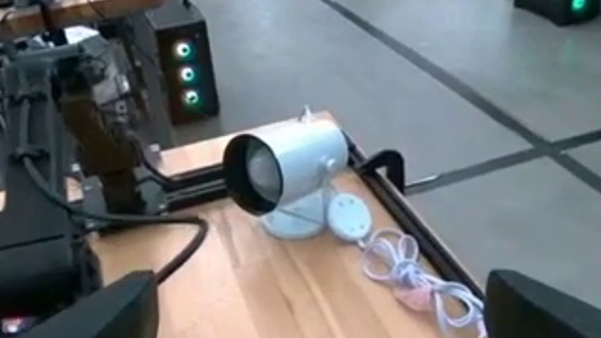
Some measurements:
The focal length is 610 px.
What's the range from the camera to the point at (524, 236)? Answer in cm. 215.5 centimeters
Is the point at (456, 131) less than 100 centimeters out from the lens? No
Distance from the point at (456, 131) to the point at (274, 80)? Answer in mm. 1060 millimeters
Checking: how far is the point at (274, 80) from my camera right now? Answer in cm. 336.1 centimeters
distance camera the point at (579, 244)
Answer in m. 2.107 meters
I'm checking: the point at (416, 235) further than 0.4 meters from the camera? Yes
